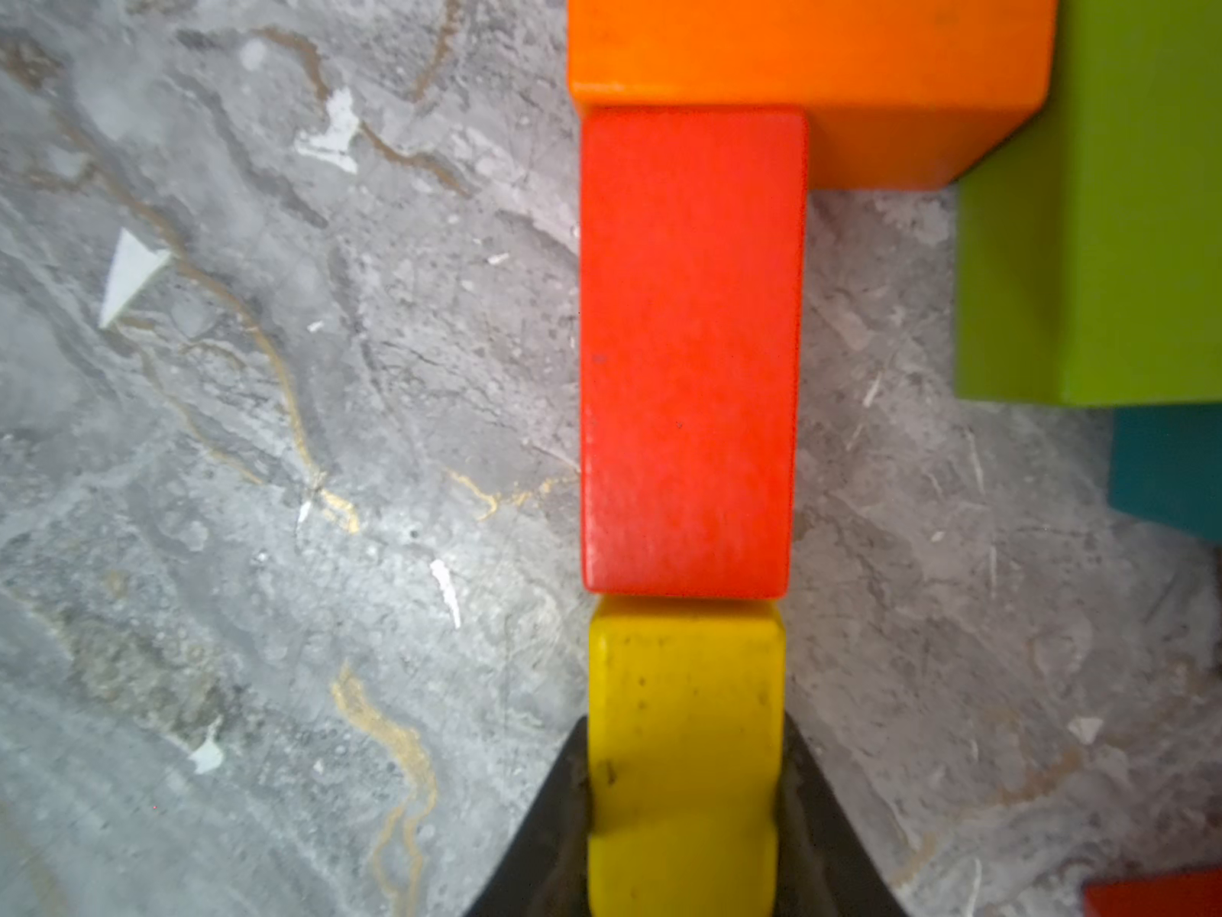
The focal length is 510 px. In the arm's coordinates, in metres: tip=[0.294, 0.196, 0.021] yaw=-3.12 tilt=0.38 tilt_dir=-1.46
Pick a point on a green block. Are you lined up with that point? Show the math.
Green block: pixel (1136, 212)
Where the gripper would land: (689, 744)
Error right in the image ≈ 0.056 m
Error up in the image ≈ 0.082 m
Image right, in the arm's axes = (cos(yaw), sin(yaw)) = (cos(-3.12), sin(-3.12)) = (-1.000, -0.022)
Image up, in the arm's axes = (-sin(yaw), cos(yaw)) = (0.022, -1.000)
Move = error right * image right + error up * image up = 0.056 * (-1.000, -0.022) + 0.082 * (0.022, -1.000) = (-0.054, -0.083) m
New position = tip + move = (0.294, 0.196) + (-0.054, -0.083) = (0.240, 0.113) m
Distance to move = sqrt((-0.054)^2 + (-0.083)^2) = 0.099 m
Lined up (within 0.02 m)? 0.099 >= 0.02, so no
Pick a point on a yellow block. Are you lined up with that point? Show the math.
Yellow block: pixel (687, 660)
Where the gripper would land: (689, 744)
Error right in the image ≈ 0.001 m
Error up in the image ≈ 0.025 m
Image right, in the arm's axes = (cos(yaw), sin(yaw)) = (cos(-3.12), sin(-3.12)) = (-1.000, -0.022)
Image up, in the arm's axes = (-sin(yaw), cos(yaw)) = (0.022, -1.000)
Move = error right * image right + error up * image up = 0.001 * (-1.000, -0.022) + 0.025 * (0.022, -1.000) = (0.000, -0.025) m
New position = tip + move = (0.294, 0.196) + (0.000, -0.025) = (0.294, 0.171) m
Distance to move = sqrt(0.000^2 + (-0.025)^2) = 0.025 m
Lined up (within 0.02 m)? 0.025 >= 0.02, so no
